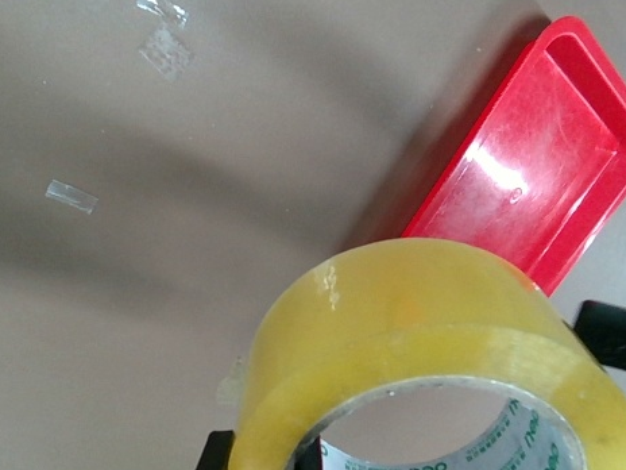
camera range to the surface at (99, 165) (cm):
34.3
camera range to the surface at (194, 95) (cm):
35.3
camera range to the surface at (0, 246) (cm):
33.4
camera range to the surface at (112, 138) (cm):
33.9
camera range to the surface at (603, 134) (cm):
56.9
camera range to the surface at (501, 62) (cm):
47.0
